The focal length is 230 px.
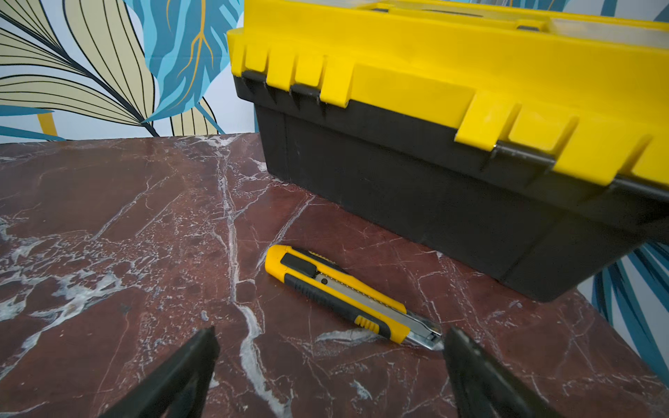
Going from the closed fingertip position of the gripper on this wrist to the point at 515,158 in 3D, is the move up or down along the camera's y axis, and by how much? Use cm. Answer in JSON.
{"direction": "up", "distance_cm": 7.7}

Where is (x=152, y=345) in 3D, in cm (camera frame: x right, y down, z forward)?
(-13.5, 10.1, 18.0)

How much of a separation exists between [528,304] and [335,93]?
0.800 feet

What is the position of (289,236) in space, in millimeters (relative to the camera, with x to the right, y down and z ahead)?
(-43, 32, 256)

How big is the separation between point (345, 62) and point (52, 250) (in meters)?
0.325

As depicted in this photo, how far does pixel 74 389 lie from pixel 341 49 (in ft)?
0.945

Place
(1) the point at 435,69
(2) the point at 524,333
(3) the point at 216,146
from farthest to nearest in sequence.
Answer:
(3) the point at 216,146
(2) the point at 524,333
(1) the point at 435,69

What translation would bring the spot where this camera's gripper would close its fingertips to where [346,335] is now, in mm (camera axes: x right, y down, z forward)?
(14, 48, 95)

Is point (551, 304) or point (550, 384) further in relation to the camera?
point (551, 304)

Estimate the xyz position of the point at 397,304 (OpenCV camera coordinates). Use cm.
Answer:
(5.6, 7.6, 19.3)

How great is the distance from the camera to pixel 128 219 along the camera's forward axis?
0.868 ft

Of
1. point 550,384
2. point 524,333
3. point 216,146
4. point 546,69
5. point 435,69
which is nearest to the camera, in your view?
point 546,69

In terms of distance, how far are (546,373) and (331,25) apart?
0.290m

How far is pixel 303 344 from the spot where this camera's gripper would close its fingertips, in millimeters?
105

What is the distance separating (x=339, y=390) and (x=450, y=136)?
180 mm

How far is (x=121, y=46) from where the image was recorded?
0.331 metres

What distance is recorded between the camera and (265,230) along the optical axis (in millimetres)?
261

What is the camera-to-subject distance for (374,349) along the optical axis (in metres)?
0.184

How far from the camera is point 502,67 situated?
5.24 inches

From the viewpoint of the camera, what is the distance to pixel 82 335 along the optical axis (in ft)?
0.598

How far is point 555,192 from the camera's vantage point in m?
0.142

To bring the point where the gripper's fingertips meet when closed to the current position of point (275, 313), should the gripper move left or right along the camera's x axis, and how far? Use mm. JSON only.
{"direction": "left", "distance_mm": 46}

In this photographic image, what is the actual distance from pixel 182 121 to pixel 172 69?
7.5 centimetres

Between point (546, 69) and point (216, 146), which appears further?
point (216, 146)

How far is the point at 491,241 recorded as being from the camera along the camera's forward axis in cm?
19.7

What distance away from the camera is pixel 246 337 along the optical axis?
0.612 ft
